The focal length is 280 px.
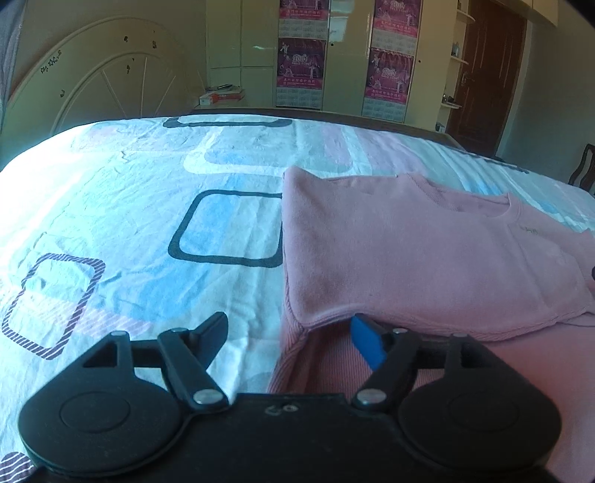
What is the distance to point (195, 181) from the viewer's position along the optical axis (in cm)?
31.1

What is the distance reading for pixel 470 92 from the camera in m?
2.195

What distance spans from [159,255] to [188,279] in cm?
4.2

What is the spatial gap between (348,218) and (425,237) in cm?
8.0

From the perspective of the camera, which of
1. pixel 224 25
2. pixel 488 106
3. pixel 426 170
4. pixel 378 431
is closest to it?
pixel 378 431

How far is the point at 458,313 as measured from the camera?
0.186 metres

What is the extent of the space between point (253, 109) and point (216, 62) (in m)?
0.737

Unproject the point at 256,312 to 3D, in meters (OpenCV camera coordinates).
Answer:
(-0.024, 0.043, 0.192)

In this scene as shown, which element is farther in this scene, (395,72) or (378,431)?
(395,72)

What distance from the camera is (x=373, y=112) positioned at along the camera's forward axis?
2137 mm

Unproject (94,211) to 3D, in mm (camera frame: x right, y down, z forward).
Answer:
(-229, -47, 262)

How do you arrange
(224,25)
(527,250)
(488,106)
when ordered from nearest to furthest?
(527,250) → (224,25) → (488,106)

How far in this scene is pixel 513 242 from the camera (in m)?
0.239

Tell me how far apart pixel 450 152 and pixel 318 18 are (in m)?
2.051

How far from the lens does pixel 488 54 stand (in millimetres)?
1830

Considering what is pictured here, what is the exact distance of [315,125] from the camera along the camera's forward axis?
0.470 m

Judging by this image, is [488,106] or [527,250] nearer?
[527,250]

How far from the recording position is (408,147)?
43.1 cm

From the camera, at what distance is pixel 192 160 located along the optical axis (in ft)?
1.145

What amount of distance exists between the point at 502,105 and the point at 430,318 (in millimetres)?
3601

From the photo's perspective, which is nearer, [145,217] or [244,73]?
[145,217]

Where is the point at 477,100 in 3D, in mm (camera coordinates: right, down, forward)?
(2106, -1712, 2237)

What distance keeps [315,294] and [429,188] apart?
0.729 ft
